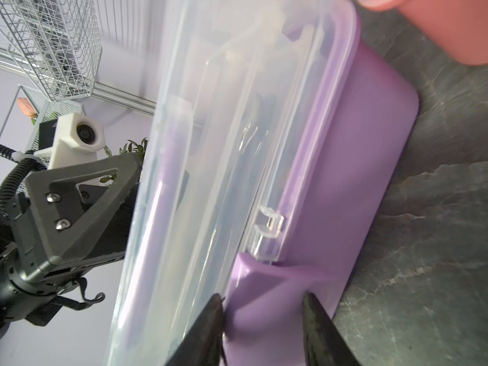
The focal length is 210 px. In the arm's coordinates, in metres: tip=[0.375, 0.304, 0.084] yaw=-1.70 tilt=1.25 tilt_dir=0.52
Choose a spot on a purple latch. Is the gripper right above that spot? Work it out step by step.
Purple latch: at (269, 280)
Where the gripper would land: (365, 303)
Error right in the picture ~ 0.016 m, after correcting for the viewing angle (in raw pixels, the point is left of the landing spot)
Error up in the picture ~ 0.011 m
Picture right, in the arm's axes = (cos(yaw), sin(yaw)) = (cos(-1.70), sin(-1.70)) = (-0.129, -0.992)
Picture up, in the arm's axes = (-sin(yaw), cos(yaw)) = (0.992, -0.129)
Move = error right * picture right + error up * picture up = 0.016 * (-0.129, -0.992) + 0.011 * (0.992, -0.129) = (0.009, -0.017) m
Goal = tip + move = (0.375, 0.304) + (0.009, -0.017) = (0.384, 0.287) m
Length of the move = sqrt(0.009**2 + (-0.017)**2) = 0.019 m
Lined up (within 0.02 m)? 0.019 < 0.02, so yes
